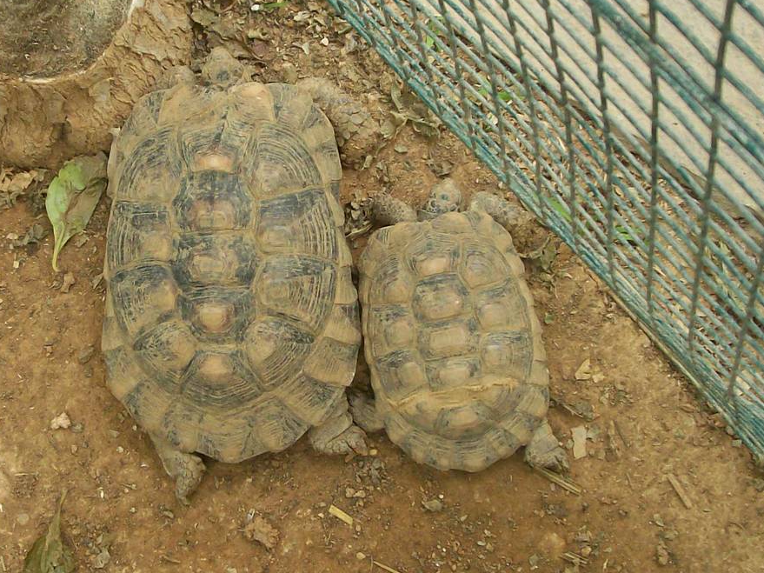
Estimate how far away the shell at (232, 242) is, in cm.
128.0
